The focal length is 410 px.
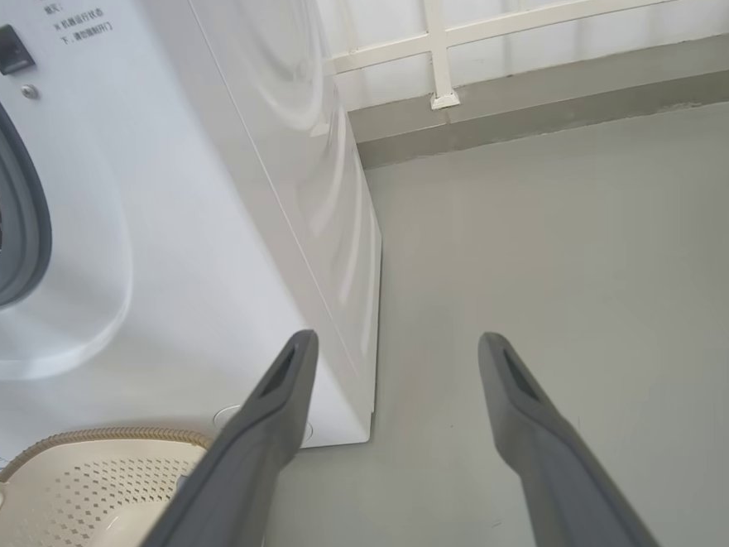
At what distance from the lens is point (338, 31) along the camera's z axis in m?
0.94

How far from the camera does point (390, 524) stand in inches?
16.08

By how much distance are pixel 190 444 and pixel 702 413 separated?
0.52 m

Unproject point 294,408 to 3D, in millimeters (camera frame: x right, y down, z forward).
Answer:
(-15, 28, 87)

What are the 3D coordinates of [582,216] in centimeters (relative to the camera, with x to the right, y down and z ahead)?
(36.4, -9.5, 67.3)

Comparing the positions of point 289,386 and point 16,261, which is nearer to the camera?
point 289,386

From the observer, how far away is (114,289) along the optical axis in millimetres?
331

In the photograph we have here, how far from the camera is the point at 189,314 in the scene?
0.33m

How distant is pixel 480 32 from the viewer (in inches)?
35.53

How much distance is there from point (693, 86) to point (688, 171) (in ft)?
0.94

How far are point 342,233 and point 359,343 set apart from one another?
0.13 meters

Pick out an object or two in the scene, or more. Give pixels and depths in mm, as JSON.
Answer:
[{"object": "white railing", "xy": [559, 11], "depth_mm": 865}]

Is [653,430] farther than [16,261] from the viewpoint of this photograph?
Yes

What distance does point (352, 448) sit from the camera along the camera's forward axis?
18.90 inches

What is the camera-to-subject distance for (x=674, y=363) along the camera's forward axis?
446 mm

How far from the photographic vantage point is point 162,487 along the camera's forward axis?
1.555 feet

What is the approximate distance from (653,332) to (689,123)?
578mm

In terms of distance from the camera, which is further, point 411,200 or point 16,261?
point 411,200
